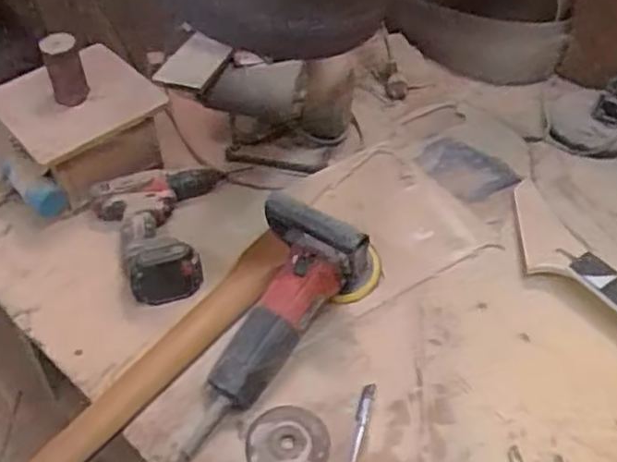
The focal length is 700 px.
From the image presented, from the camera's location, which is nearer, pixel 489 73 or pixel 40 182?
pixel 40 182

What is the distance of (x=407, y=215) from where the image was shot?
3.190ft

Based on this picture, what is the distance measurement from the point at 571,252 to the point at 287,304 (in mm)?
367

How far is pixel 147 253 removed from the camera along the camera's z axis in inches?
33.54

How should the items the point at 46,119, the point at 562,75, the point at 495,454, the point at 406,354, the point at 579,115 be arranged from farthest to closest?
1. the point at 562,75
2. the point at 579,115
3. the point at 46,119
4. the point at 406,354
5. the point at 495,454

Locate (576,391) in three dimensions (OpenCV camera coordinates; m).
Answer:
(0.297, 0.177, 0.799)

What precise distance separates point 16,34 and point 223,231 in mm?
1250

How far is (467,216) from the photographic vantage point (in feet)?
3.197

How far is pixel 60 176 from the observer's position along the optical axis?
3.158 ft

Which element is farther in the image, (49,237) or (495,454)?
(49,237)

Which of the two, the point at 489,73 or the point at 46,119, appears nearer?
the point at 46,119

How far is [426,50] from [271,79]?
506 millimetres

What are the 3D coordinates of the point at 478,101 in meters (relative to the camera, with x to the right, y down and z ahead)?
(0.273, -0.208, 1.129)

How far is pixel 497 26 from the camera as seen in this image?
1162 millimetres

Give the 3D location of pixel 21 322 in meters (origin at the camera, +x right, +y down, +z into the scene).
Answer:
(-0.360, 0.114, 0.874)

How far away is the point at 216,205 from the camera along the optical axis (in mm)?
1016

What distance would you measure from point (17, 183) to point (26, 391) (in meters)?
0.911

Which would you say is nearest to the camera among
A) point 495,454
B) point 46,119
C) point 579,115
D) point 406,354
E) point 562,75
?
point 495,454

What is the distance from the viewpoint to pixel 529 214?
0.969m

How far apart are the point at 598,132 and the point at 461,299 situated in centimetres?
37.6

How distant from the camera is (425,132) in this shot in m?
1.096

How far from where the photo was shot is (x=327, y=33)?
797 millimetres

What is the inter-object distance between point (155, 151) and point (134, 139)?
0.033 metres
